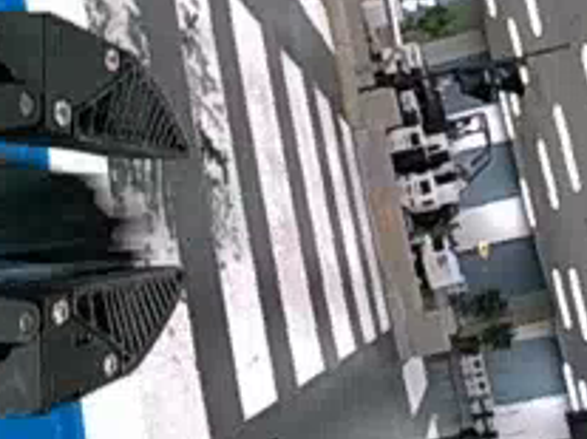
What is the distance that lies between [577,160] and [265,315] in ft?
20.249

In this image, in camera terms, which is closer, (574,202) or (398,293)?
(398,293)

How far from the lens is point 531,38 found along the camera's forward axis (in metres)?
8.666

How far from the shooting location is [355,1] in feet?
26.015

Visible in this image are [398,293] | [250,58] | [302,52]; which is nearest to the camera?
[250,58]

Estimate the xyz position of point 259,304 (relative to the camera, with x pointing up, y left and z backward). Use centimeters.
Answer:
(-39.0, 14.5, -287.7)

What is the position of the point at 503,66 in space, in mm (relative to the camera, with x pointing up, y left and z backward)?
(1634, -2231, -6262)

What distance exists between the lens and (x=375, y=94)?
6685mm

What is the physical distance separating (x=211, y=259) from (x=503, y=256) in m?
10.682

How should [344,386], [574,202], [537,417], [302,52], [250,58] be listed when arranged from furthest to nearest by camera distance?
[537,417], [574,202], [302,52], [344,386], [250,58]

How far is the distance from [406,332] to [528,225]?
263.79 inches

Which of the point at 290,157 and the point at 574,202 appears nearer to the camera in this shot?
the point at 290,157

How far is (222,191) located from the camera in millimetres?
2755

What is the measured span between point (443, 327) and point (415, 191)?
2827 mm

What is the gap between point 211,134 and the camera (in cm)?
276.6

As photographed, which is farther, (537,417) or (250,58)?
(537,417)

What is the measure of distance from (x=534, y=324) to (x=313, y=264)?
9059mm

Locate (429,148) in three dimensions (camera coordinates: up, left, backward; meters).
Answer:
(1.129, -2.171, -9.539)

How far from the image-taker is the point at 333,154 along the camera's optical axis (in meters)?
5.332

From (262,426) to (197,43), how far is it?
1.699 meters

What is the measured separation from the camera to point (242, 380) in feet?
8.269

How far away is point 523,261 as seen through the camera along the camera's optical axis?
39.163 ft

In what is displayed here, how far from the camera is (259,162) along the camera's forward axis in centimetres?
330.8
